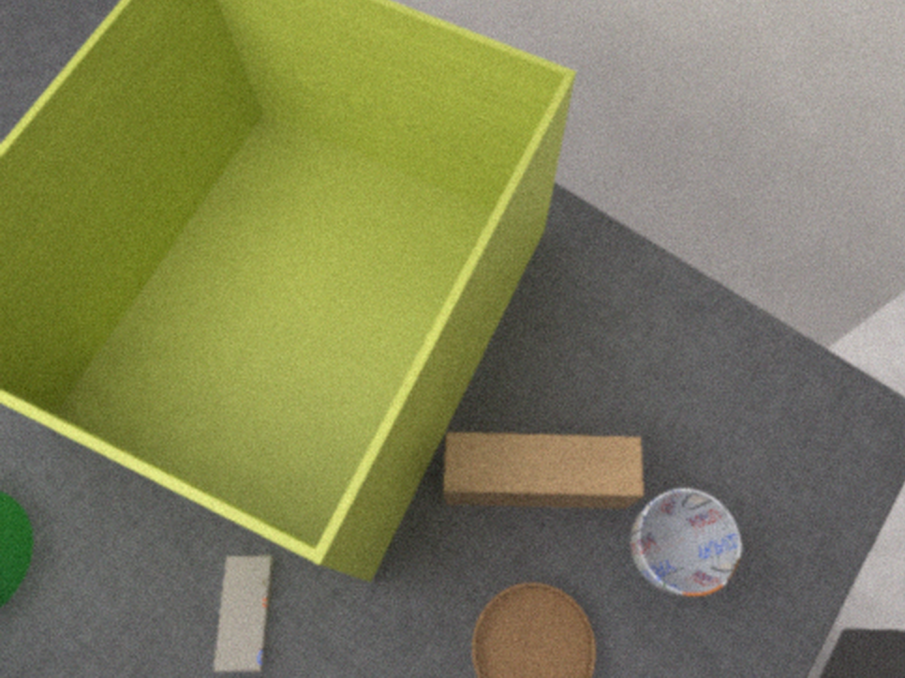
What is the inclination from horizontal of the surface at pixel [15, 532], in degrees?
90
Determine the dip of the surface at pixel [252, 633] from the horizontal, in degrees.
1
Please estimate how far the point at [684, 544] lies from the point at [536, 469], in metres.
0.132
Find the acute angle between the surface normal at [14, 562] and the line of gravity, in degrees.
90
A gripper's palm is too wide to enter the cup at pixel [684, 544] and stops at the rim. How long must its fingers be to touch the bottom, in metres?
0.056
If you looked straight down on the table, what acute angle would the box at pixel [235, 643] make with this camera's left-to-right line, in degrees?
90
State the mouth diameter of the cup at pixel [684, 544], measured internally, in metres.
0.063
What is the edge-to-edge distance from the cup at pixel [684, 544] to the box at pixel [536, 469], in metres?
0.006
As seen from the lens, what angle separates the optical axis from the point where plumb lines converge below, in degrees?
20
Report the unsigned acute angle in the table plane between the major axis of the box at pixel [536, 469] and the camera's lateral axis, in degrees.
2
